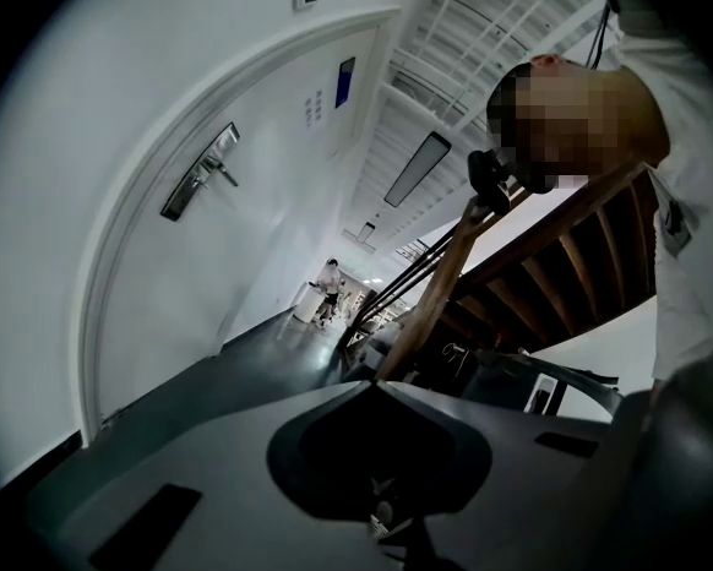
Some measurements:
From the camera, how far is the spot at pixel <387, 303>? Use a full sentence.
The estimated depth of the spot at pixel <387, 303> from the camera is 2.33 meters.

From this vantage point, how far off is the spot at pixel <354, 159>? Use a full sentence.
The picture puts the spot at pixel <354, 159> at a depth of 1.78 meters.

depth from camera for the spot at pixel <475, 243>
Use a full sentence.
The z-distance from the camera to the spot at pixel <475, 243> is 1.34 meters.

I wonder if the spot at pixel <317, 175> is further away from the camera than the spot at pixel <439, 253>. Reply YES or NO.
NO

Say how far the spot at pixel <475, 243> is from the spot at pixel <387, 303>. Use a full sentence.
The direct distance between the spot at pixel <475, 243> and the spot at pixel <387, 303> works out to 1.28 meters.

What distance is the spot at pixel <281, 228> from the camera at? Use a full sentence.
The range from the camera to the spot at pixel <281, 228> is 1.26 meters.

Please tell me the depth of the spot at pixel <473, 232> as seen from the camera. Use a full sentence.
The depth of the spot at pixel <473, 232> is 1.33 meters.

